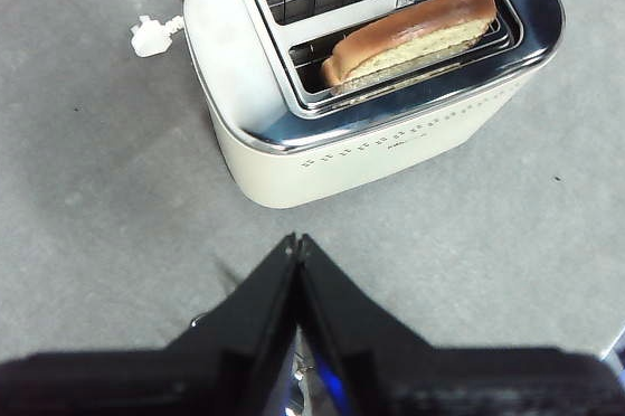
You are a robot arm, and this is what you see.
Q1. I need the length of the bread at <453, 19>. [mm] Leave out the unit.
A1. 105

